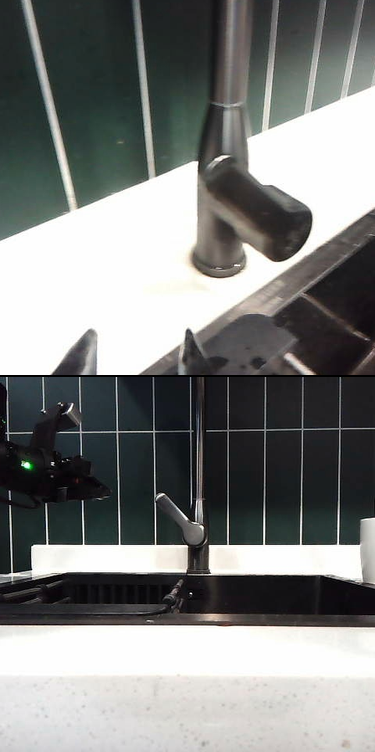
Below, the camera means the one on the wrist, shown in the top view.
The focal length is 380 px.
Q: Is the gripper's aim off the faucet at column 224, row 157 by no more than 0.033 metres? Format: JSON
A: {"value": false}
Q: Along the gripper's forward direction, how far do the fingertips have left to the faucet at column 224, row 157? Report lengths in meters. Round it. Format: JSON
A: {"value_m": 0.17}
